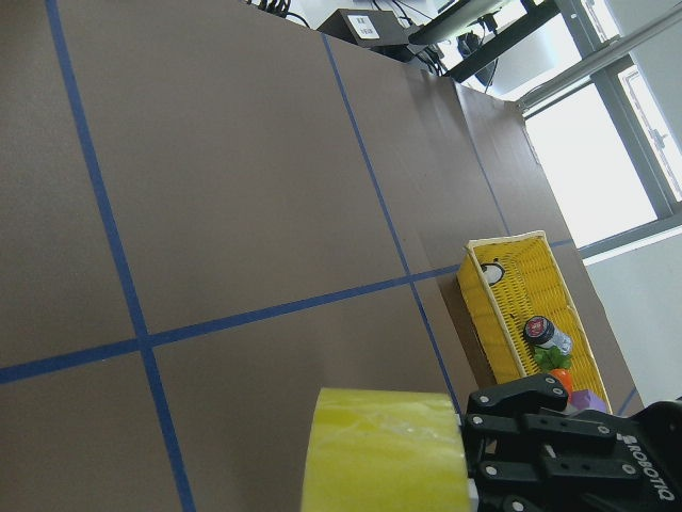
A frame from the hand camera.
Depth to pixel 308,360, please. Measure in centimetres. 50.7 cm or so.
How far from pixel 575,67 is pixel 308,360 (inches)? Around 45.5 in, point to point.
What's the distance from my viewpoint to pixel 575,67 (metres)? Looks like 1.269 m.
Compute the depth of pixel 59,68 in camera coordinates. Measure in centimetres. The camera is 42.2 cm from pixel 59,68.
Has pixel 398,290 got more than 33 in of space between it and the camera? No
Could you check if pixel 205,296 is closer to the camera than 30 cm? No
